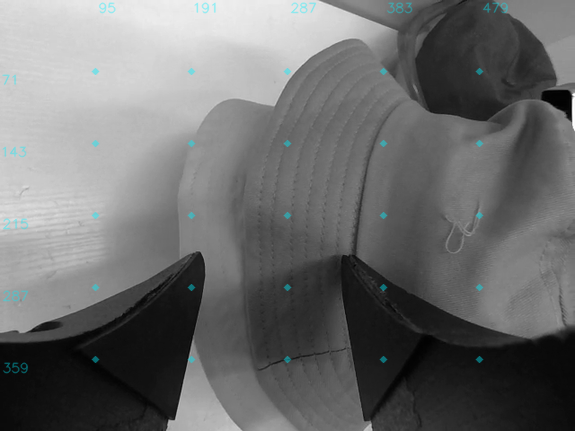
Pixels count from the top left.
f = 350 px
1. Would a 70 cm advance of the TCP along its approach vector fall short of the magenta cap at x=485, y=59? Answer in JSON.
{"value": false}
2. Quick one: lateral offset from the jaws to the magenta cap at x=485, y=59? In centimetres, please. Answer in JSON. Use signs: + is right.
{"right_cm": 22.0}
